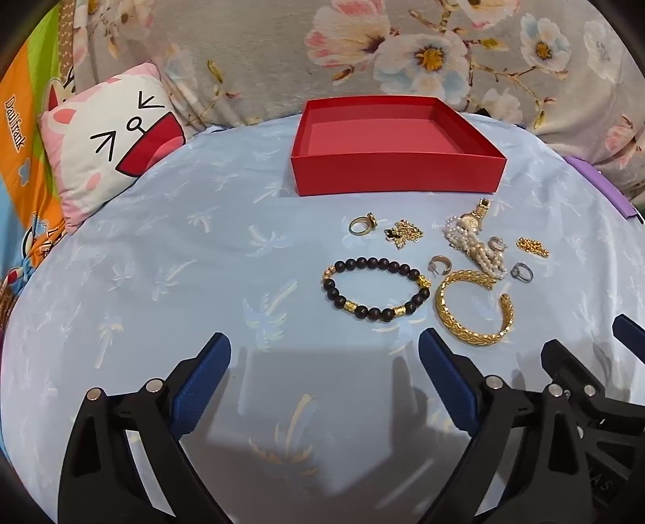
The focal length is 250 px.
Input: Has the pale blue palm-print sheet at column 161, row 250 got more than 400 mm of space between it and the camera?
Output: no
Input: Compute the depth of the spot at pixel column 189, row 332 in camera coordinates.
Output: approx. 152 mm
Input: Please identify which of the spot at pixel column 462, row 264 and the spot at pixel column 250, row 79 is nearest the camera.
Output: the spot at pixel column 462, row 264
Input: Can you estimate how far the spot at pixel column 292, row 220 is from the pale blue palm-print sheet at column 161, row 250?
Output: approx. 143 mm
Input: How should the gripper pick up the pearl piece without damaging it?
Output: Gently, with a light grip
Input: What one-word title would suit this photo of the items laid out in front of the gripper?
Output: Jewelry
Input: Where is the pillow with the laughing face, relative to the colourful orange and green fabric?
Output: The laughing-face pillow is next to the orange and green fabric, on its right.
